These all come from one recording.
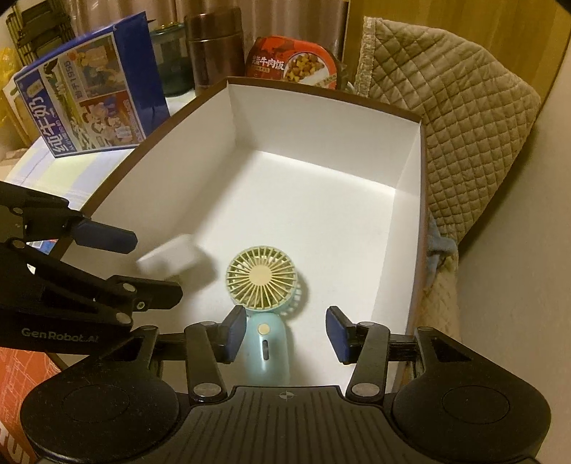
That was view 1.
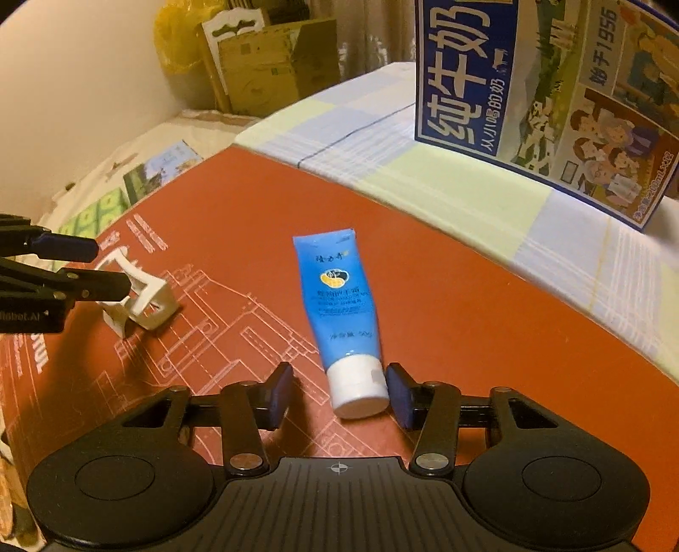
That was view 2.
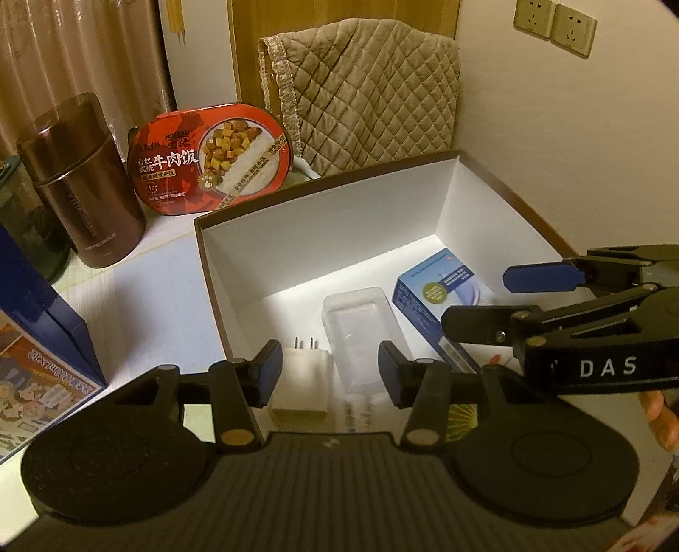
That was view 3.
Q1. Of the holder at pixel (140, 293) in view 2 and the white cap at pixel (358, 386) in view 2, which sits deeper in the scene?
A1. holder

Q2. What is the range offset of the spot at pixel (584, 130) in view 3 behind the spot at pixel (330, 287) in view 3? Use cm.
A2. 10.5

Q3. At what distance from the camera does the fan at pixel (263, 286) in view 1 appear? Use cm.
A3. 22.4

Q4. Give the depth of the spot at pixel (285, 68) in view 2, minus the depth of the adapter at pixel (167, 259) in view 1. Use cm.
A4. 62.3

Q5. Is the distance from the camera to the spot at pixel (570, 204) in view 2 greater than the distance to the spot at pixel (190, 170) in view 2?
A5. nope

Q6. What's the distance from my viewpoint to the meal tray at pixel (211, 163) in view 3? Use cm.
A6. 33.7

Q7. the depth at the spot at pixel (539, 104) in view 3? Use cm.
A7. 46.4

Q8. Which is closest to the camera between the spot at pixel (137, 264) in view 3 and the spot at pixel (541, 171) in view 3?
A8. spot at pixel (137, 264) in view 3

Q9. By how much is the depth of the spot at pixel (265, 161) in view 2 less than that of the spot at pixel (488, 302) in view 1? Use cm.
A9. 24.2

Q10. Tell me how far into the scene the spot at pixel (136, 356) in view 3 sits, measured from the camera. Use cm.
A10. 25.4

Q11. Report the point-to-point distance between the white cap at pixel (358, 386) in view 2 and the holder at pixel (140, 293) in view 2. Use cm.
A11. 15.4

